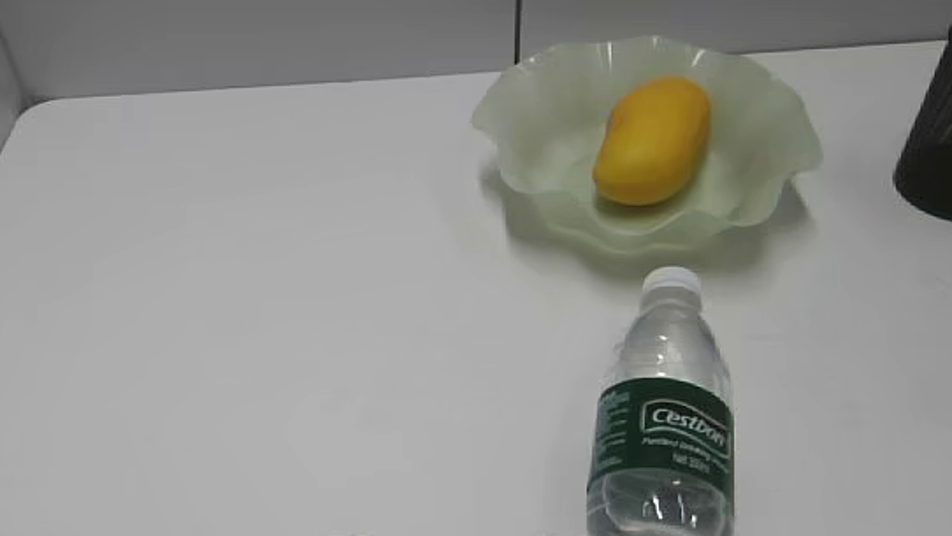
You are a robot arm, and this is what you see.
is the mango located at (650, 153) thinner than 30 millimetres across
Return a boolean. False
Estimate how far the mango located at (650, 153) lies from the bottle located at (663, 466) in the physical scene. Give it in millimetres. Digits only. 263
